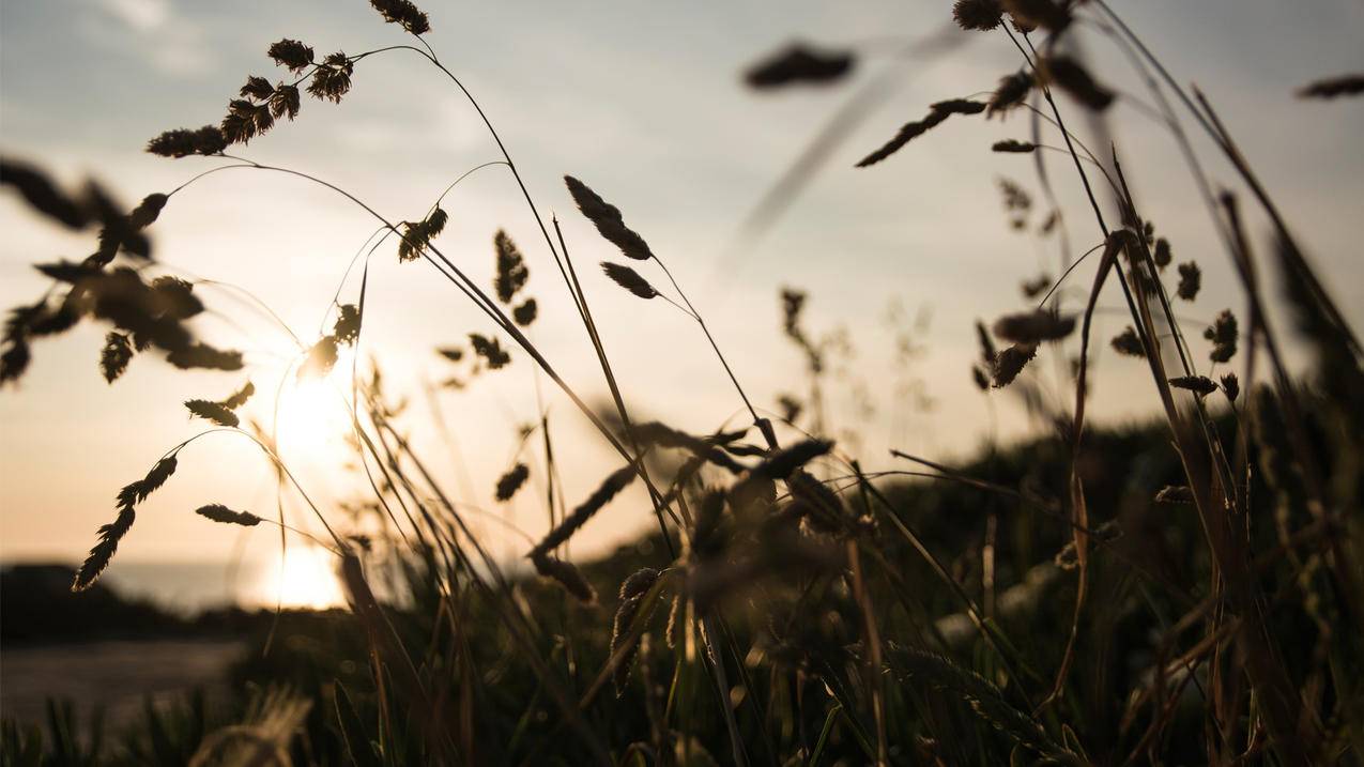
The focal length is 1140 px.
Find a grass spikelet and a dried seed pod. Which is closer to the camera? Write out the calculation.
Grass spikelet: at (982, 701), depth ≈ 37.8 cm
Dried seed pod: at (585, 510), depth ≈ 31.4 cm
Depths: 31.4 < 37.8
Closer to the camera: dried seed pod
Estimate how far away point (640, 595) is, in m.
0.371
